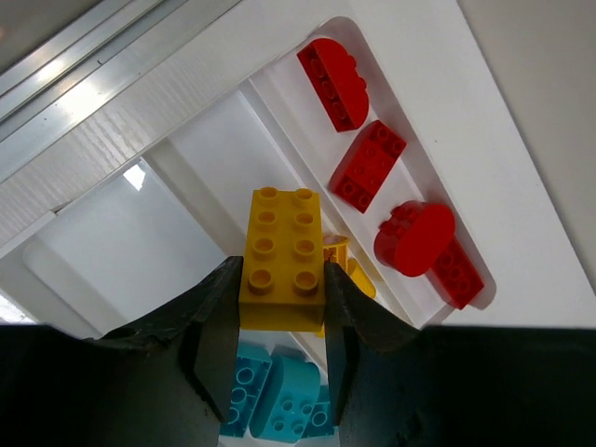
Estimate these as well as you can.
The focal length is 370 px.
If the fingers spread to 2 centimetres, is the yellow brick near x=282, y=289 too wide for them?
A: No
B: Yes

B: Yes

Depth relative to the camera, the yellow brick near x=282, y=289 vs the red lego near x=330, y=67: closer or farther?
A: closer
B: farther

A: closer

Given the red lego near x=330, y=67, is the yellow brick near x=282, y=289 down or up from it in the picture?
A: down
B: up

A: down

